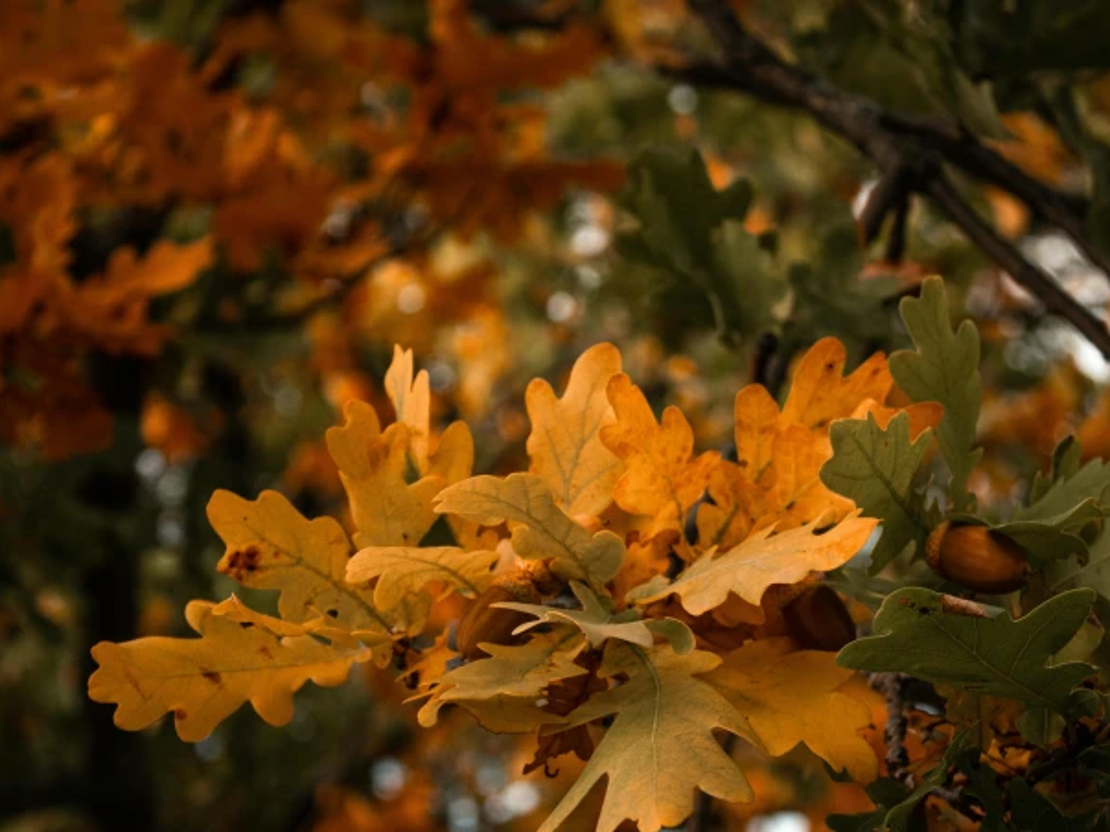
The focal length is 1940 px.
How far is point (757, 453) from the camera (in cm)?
52.3
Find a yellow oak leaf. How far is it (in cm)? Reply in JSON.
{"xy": [219, 670], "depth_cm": 50.6}
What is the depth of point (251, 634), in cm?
50.7
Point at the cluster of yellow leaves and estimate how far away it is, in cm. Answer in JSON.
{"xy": [560, 582], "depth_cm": 50.6}
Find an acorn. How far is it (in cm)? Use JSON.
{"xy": [978, 558], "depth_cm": 50.3}
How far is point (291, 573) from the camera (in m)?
0.517
